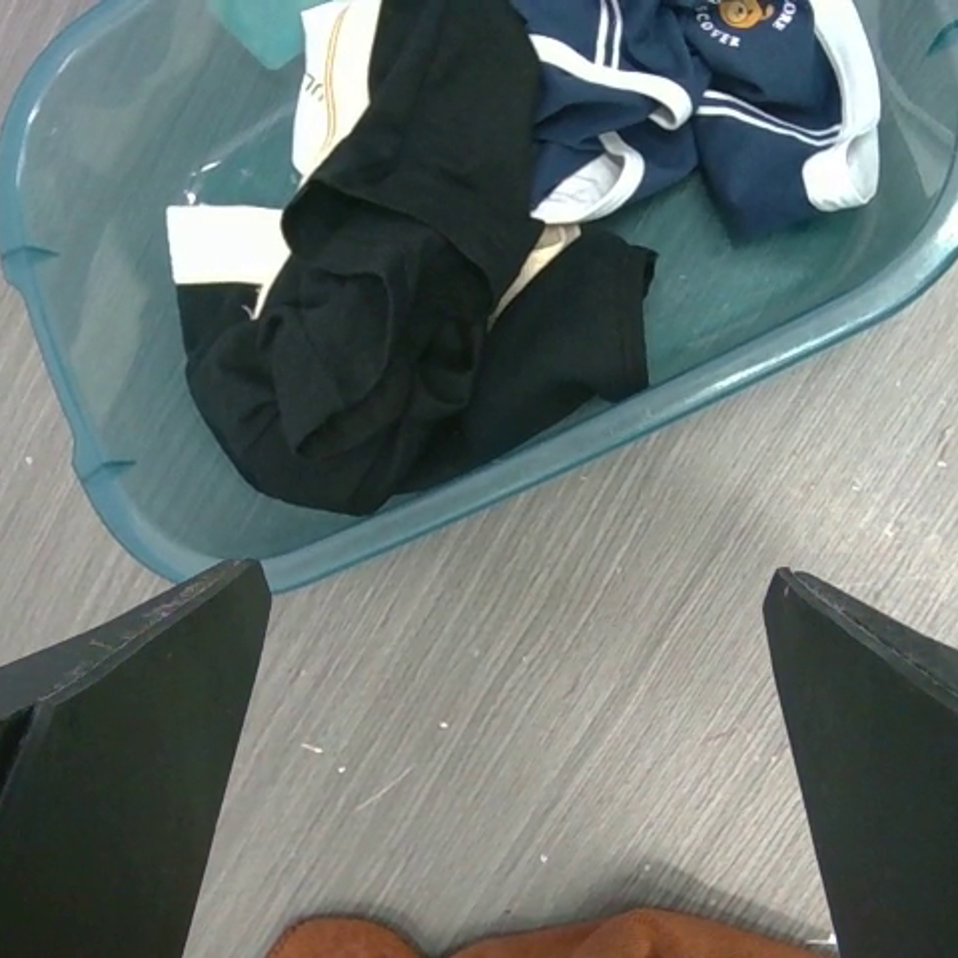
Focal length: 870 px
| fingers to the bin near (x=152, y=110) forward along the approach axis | 289 mm |
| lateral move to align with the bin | 163 mm left |
